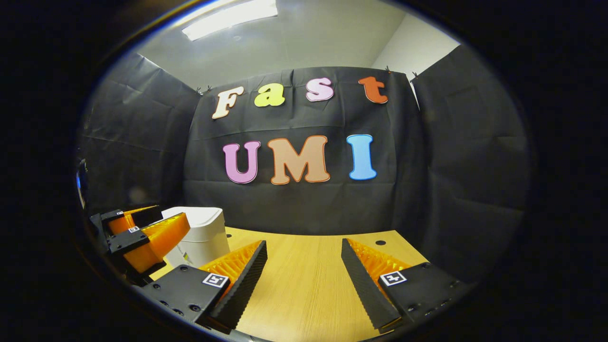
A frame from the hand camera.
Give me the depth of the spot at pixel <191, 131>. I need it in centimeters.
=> 107.6 centimeters
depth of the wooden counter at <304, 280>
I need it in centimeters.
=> 44.2 centimeters
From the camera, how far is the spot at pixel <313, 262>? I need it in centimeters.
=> 56.5 centimeters
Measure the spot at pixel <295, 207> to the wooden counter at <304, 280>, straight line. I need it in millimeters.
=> 494 millimeters
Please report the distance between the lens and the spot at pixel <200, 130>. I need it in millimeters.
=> 1048 millimeters
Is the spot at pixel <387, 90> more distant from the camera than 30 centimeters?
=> Yes
